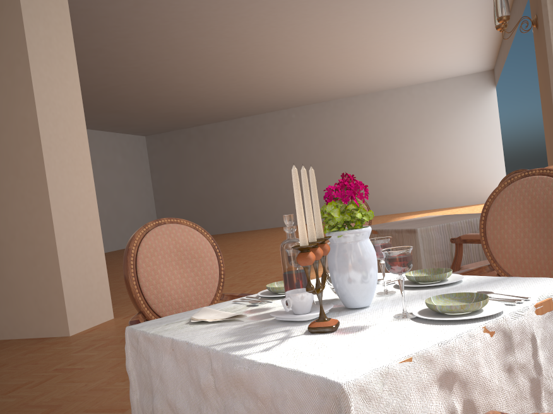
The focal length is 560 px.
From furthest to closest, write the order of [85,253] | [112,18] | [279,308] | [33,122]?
[112,18] > [85,253] > [33,122] > [279,308]

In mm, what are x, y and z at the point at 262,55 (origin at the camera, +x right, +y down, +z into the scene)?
(-300, -3182, 11818)

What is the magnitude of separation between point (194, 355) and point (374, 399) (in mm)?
427

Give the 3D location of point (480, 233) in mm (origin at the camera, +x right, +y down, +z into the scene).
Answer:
(721, 94, 1997)

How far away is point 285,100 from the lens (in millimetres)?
17578

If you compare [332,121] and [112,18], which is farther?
[332,121]

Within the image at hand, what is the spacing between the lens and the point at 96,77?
11751 mm

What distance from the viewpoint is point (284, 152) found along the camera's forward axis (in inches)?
764

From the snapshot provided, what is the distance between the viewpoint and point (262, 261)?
8.99 meters

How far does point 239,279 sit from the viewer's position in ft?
23.4

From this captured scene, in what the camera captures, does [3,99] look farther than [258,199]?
No

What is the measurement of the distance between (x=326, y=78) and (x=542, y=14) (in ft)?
37.8

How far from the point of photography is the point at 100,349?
164 inches

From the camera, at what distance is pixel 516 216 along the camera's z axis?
74.5 inches

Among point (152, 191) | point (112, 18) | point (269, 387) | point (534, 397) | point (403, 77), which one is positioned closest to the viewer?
point (269, 387)

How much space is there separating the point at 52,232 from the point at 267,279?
279cm

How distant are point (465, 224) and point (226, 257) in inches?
297

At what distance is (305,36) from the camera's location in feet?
35.7

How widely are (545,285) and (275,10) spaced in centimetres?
865

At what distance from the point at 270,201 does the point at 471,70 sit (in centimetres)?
766

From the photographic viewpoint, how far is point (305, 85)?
15651 millimetres

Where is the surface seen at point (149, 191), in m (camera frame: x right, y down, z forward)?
(-4.76, -0.57, 20.86)

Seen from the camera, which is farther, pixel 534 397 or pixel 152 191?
pixel 152 191
